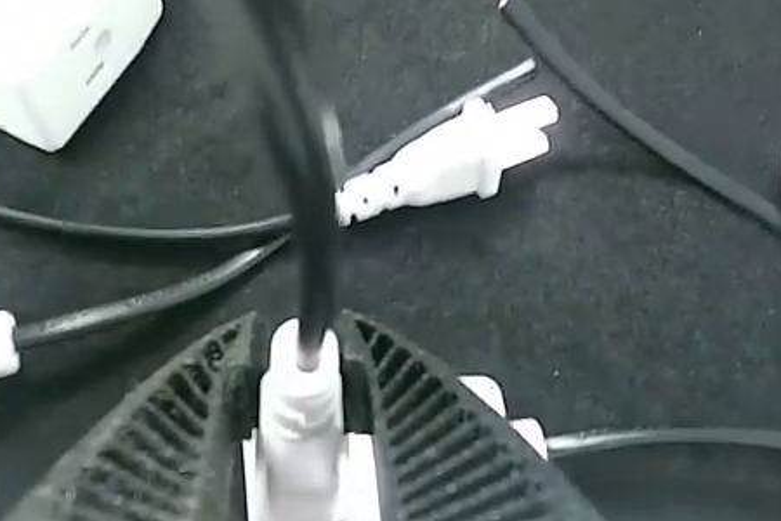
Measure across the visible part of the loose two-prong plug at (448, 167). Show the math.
Real size ~ 4.3 cm
Edge pixels: (385, 211), (548, 99)
Apparent size = sqrt((548 - 385)**2 + (211 - 99)**2) = 198 px
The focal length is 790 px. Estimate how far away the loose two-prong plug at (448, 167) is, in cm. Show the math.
Distance from the camera = focal length * real size / apparent size = 790 * 4.3 / 198 = 17.2 cm
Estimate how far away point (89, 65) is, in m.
0.172
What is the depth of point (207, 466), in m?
0.094
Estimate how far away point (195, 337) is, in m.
0.163
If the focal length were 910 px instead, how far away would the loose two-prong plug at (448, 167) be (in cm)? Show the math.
Distance from the camera = focal length * real size / apparent size = 910 * 4.3 / 198 = 19.8 cm
